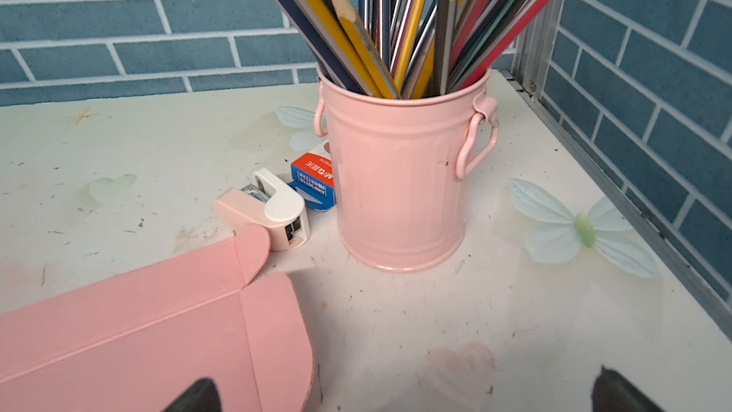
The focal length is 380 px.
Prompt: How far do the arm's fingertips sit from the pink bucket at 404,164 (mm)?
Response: 116 millimetres.

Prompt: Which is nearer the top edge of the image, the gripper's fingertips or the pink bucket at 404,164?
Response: The pink bucket at 404,164.

